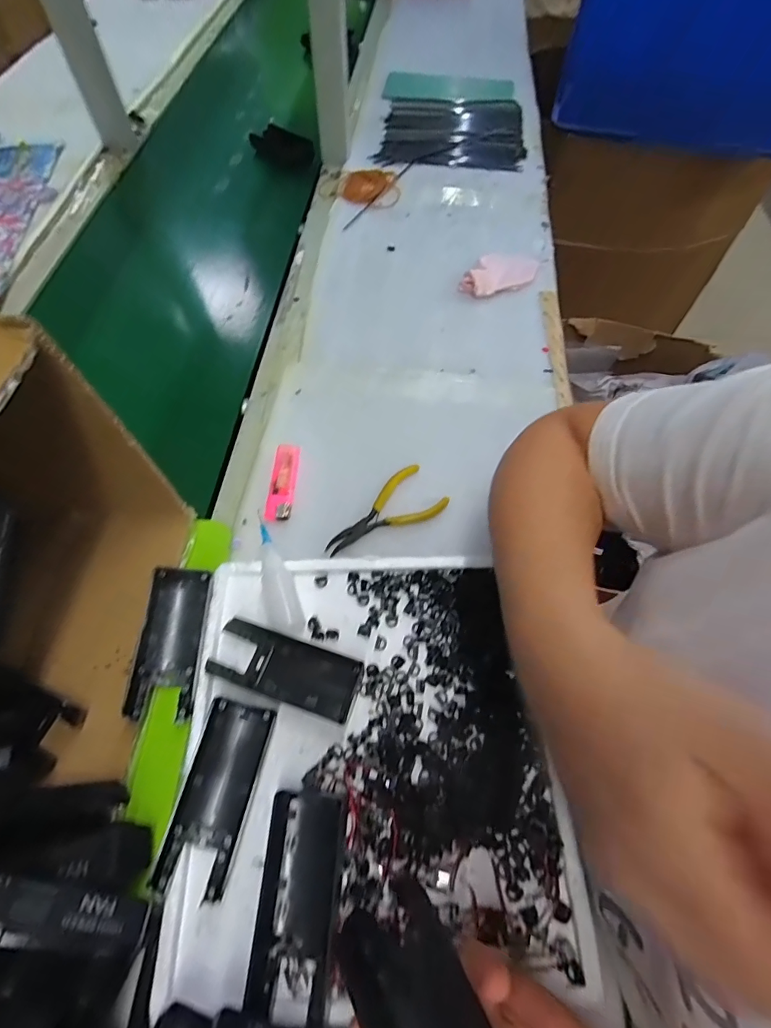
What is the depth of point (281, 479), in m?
0.434
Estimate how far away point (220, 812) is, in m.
0.286
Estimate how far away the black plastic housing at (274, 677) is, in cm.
34.2
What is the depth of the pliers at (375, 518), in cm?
42.9
